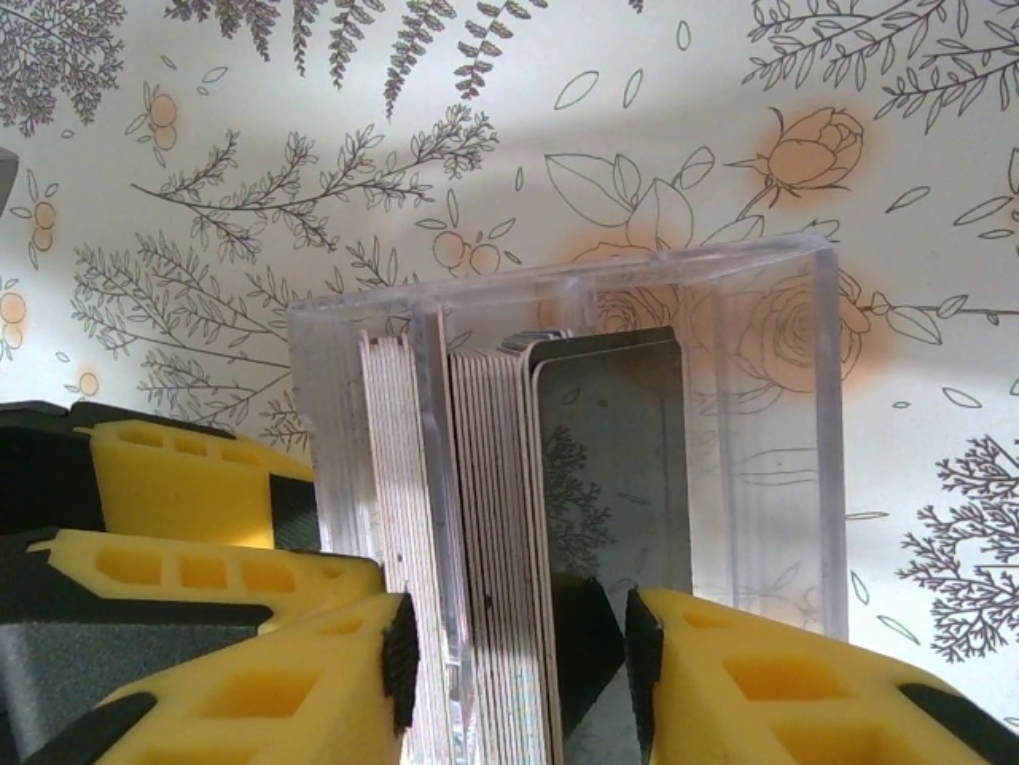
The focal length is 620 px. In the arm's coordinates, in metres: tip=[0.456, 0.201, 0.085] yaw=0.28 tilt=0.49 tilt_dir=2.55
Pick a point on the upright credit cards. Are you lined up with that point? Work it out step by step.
Upright credit cards: pixel (502, 526)
Where the gripper would land: (522, 619)
Offset right in the image ≈ -0.002 m
Offset up in the image ≈ 0.016 m
Image right, in the arm's axes = (cos(yaw), sin(yaw)) = (cos(0.28), sin(0.28)) = (0.961, 0.276)
Image up, in the arm's axes = (-sin(yaw), cos(yaw)) = (-0.276, 0.961)
Move = offset right × image right + offset up × image up = -0.002 × (0.961, 0.276) + 0.016 × (-0.276, 0.961) = (-0.006, 0.015) m
Goal = tip + move = (0.456, 0.201) + (-0.006, 0.015) = (0.450, 0.216) m
Length of the move = √((-0.006)² + 0.015²) = 0.016 m
Lined up (within 0.02 m)? 0.016 < 0.02, so yes
